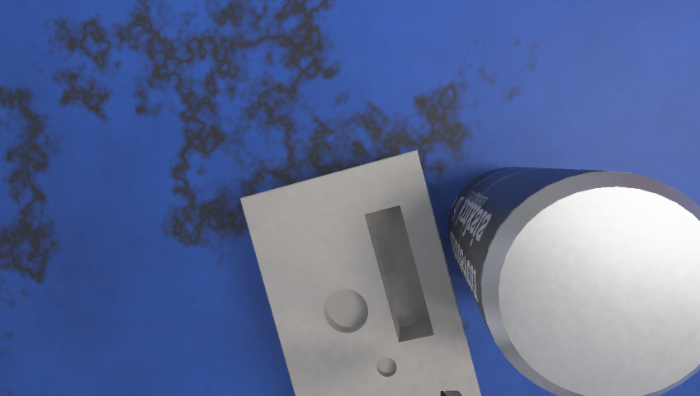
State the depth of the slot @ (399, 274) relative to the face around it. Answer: 18 mm
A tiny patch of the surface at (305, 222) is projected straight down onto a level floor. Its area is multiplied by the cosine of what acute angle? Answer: 0 degrees
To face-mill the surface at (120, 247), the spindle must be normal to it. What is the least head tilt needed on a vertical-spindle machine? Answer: 0 degrees
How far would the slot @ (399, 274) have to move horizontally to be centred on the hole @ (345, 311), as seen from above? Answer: 29 mm
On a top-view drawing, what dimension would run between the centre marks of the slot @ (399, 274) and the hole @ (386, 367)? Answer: 42 mm
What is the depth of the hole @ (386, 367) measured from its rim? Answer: 4 mm
